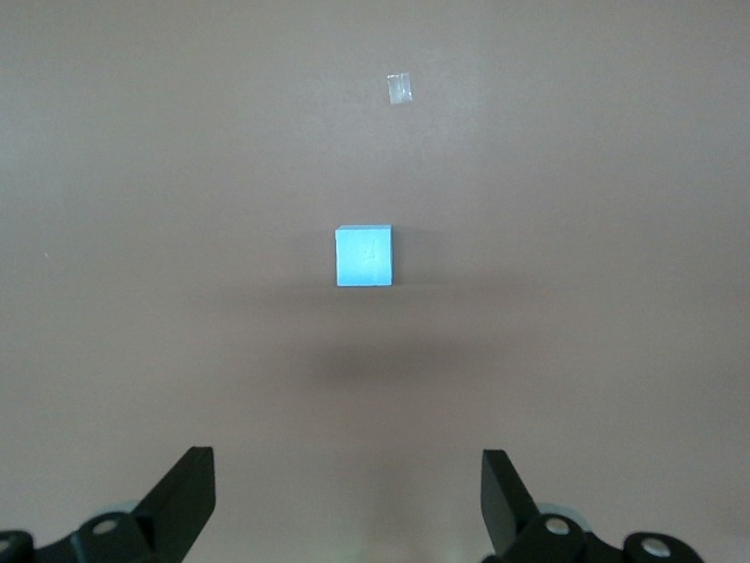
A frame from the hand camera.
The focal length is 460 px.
Operator: Give me the width of the blue block, please. Tell me briefly.
Robot: A grasp on the blue block requires a jaw opening of about 2 in.
